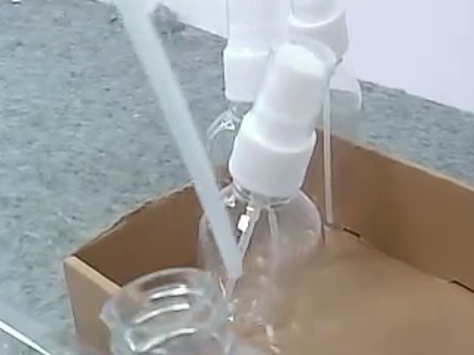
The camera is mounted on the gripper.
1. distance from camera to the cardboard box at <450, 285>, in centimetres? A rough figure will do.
Close to 32 centimetres.
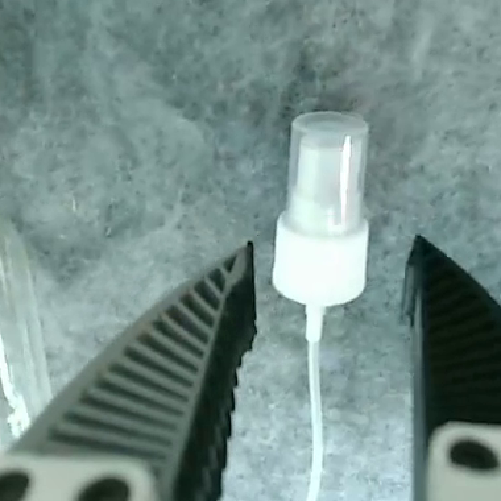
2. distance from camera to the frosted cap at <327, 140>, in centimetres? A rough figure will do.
Close to 13 centimetres.
